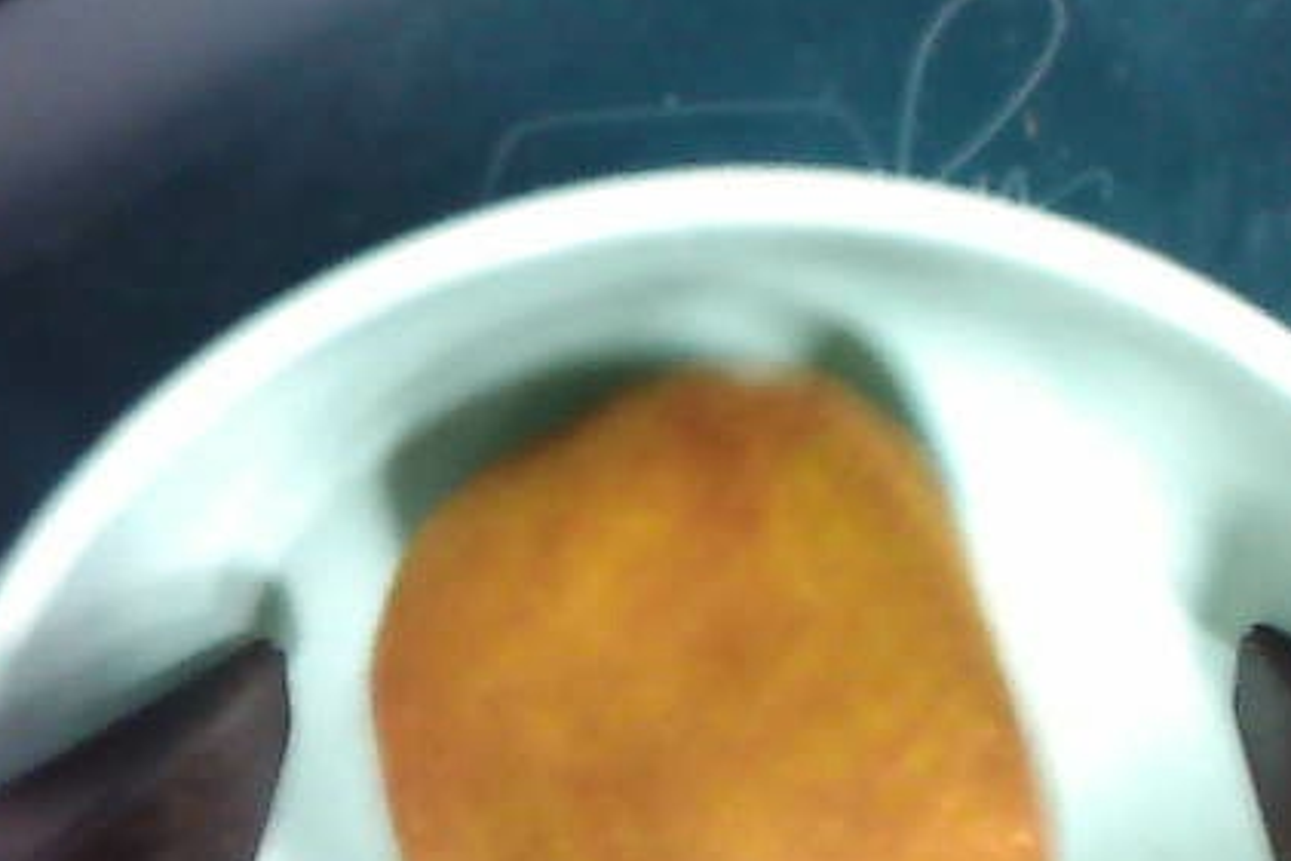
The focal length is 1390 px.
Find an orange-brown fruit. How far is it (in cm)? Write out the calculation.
Location: (700, 779)
Opposite edges: (375, 721), (1016, 721)
Span in pixels = 1016 - 375 = 641 px
Actual span ~ 5.1 cm
Depth = focal length * actual span / span in pixels = 1390 * 5.1 / 641 = 11.1 cm
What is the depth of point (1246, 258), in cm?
15.3
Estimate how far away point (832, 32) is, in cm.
15.1
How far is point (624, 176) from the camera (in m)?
0.15
